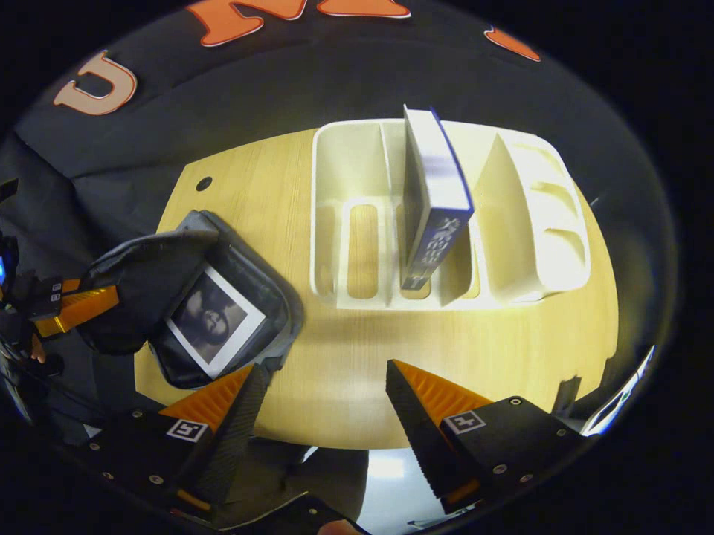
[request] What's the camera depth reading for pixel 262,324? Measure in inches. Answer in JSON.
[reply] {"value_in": 13.2}
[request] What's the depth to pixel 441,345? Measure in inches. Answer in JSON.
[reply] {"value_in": 12.4}
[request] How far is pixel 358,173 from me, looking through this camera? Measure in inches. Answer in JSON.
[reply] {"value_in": 13.8}
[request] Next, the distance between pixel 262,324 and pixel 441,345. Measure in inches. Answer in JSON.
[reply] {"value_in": 10.6}
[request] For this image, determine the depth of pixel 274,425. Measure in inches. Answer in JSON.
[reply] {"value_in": 11.4}
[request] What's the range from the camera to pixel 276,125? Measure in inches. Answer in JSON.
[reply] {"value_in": 19.1}
